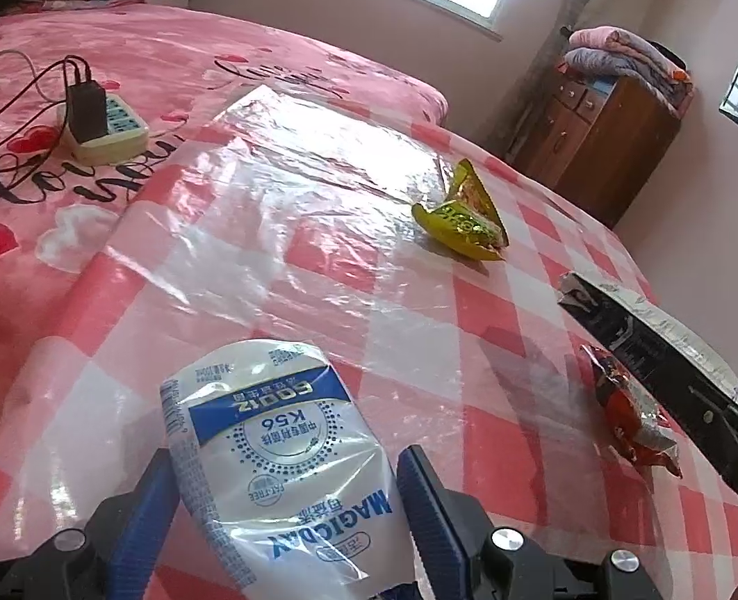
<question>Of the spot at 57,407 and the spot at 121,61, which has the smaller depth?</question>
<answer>the spot at 57,407</answer>
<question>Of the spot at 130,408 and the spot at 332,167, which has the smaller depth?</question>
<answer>the spot at 130,408</answer>
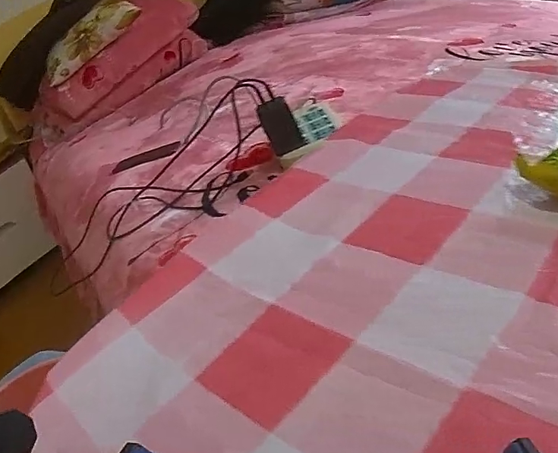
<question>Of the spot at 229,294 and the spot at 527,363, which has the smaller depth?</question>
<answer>the spot at 527,363</answer>
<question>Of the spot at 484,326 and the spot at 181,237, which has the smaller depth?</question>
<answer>the spot at 484,326</answer>
